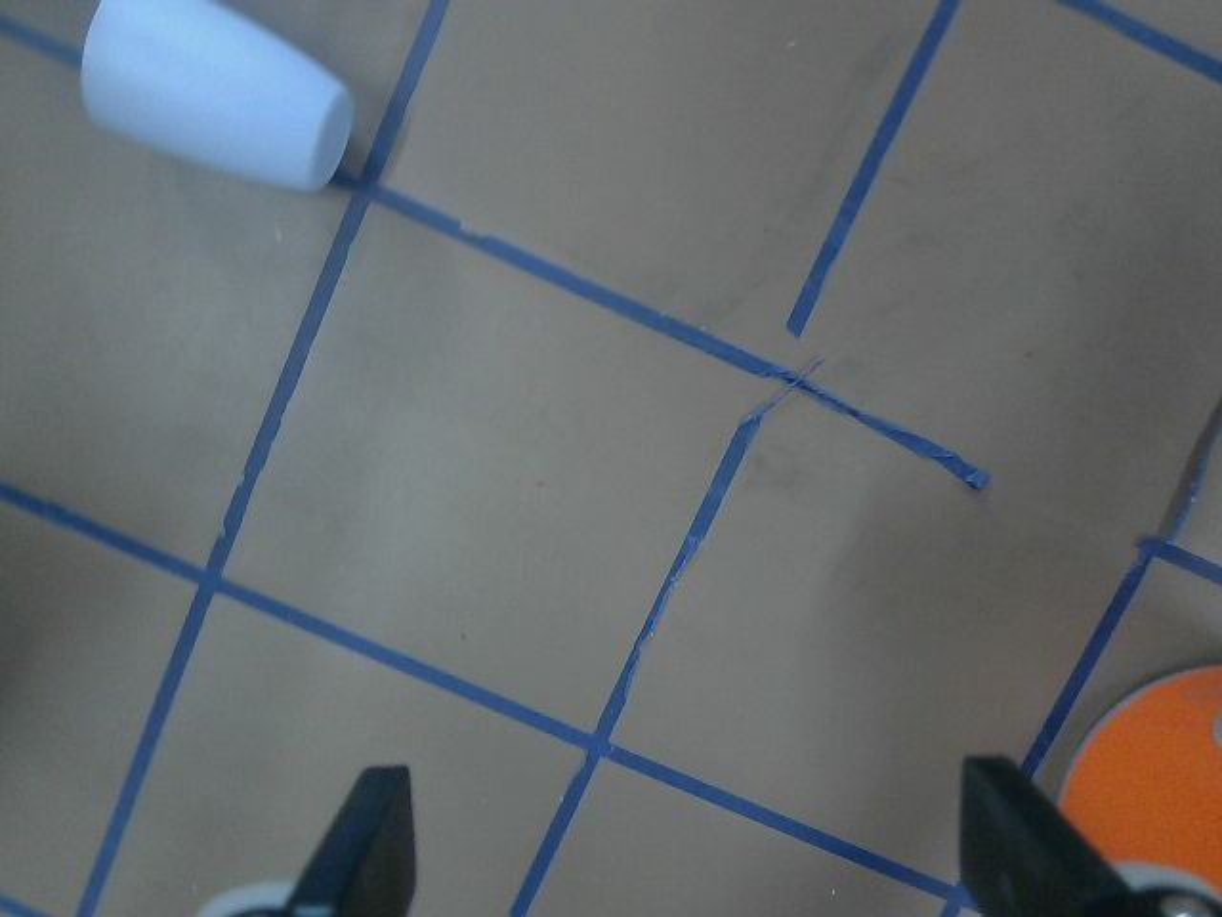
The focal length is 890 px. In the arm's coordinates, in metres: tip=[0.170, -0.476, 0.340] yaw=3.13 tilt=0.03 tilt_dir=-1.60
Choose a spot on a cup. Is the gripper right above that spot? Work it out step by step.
Cup: at (184, 77)
Going straight down, the gripper lands at: (641, 517)
Error right in the picture ~ -0.207 m
Error up in the picture ~ 0.220 m
Picture right, in the arm's axes = (cos(yaw), sin(yaw)) = (cos(3.13), sin(3.13)) = (-1.000, 0.012)
Picture up, in the arm's axes = (-sin(yaw), cos(yaw)) = (-0.012, -1.000)
Move = error right * picture right + error up * picture up = -0.207 * (-1.000, 0.012) + 0.220 * (-0.012, -1.000) = (0.204, -0.222) m
New position = tip + move = (0.170, -0.476) + (0.204, -0.222) = (0.374, -0.698) m
Length of the move = sqrt(0.204**2 + (-0.222)**2) = 0.301 m
Lined up (within 0.02 m)? 0.301 >= 0.02, so no
